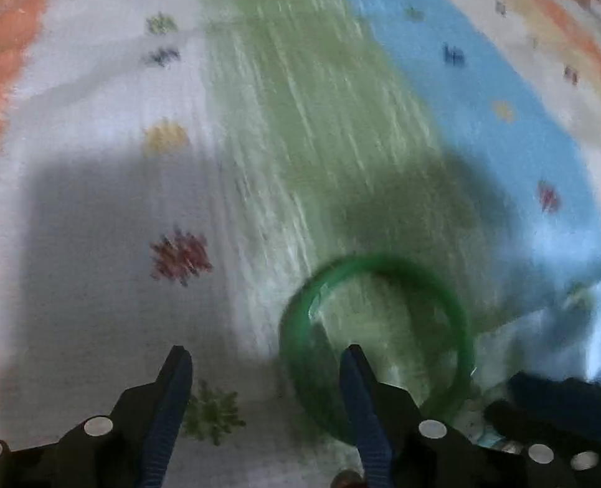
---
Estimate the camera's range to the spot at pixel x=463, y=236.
164 millimeters
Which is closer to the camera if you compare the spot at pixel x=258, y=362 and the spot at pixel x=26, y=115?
the spot at pixel x=258, y=362
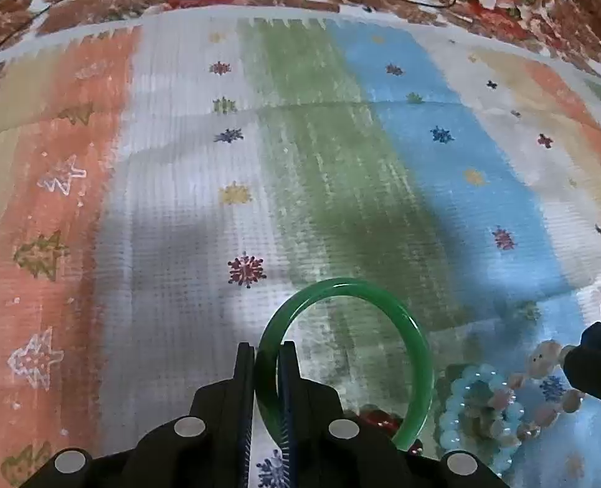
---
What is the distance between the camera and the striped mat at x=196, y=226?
238 millimeters
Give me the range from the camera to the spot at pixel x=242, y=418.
82 millimeters
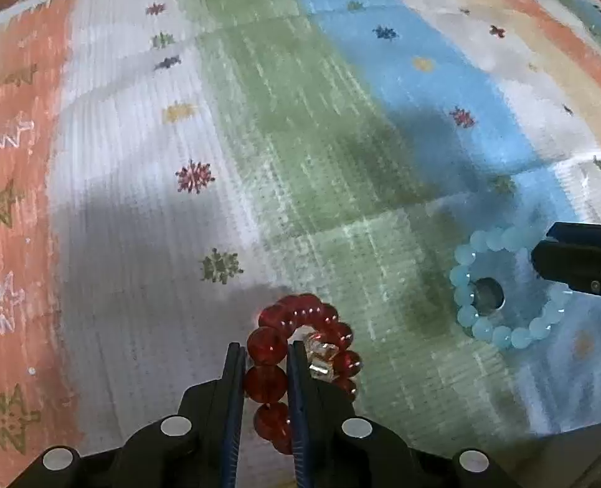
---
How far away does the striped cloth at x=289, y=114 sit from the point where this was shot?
243 millimeters
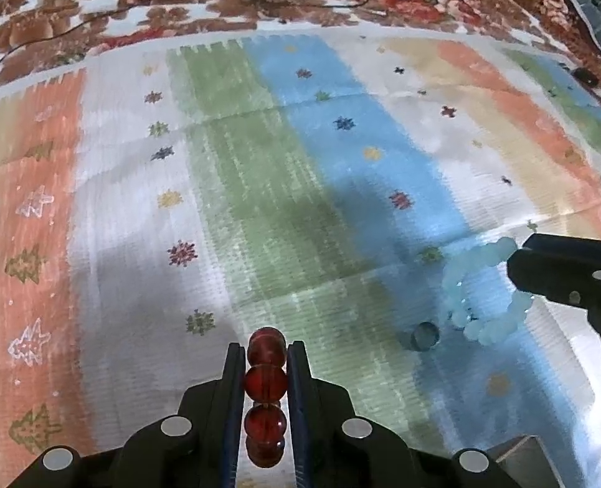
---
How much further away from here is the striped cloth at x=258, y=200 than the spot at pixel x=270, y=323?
62 millimeters
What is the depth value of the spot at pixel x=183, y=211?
306 millimeters
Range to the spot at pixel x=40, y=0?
546 millimeters
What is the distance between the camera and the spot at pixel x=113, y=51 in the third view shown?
272 millimeters
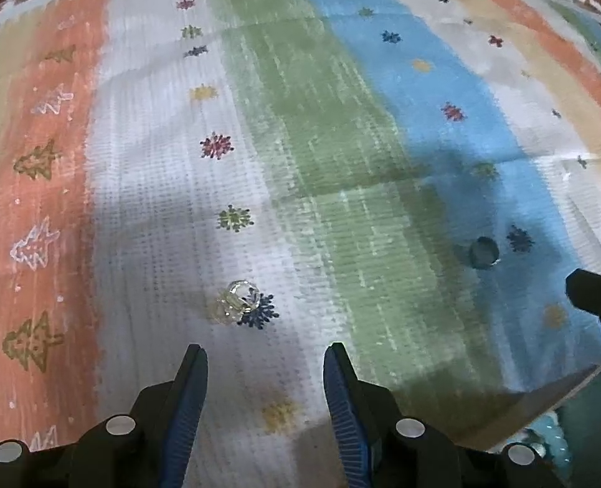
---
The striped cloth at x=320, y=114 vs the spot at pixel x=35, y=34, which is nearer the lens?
the striped cloth at x=320, y=114
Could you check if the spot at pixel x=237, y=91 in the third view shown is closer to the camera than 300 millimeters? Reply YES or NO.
YES
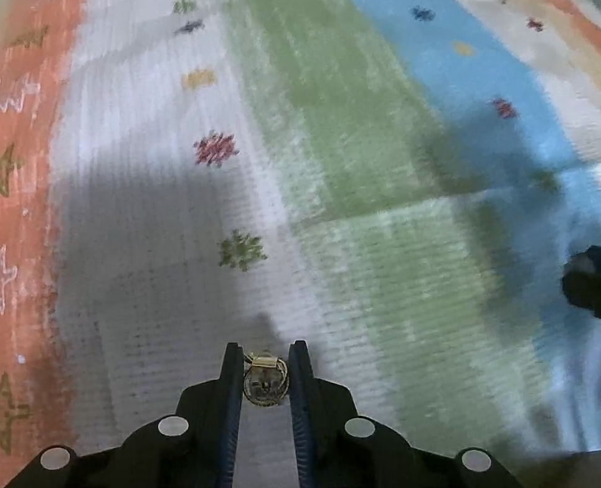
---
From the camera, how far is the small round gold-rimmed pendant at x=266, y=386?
117 millimeters
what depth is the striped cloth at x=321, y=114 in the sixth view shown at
207 millimeters
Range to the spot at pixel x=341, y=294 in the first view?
143 millimeters
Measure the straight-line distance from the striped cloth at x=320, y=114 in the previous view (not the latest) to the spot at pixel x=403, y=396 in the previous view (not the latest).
201 millimeters
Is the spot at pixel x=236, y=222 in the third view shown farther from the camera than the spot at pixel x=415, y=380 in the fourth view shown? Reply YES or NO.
NO
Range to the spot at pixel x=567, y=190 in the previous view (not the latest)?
272 millimeters
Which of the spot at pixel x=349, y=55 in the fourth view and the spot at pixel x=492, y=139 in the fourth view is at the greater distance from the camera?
the spot at pixel x=349, y=55 in the fourth view
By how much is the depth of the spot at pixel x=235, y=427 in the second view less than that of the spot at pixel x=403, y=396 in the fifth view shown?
109 millimeters
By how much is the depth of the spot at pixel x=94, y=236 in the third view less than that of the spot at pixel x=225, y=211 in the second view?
57 millimeters
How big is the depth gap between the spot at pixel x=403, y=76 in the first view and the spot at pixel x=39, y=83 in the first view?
42 millimeters
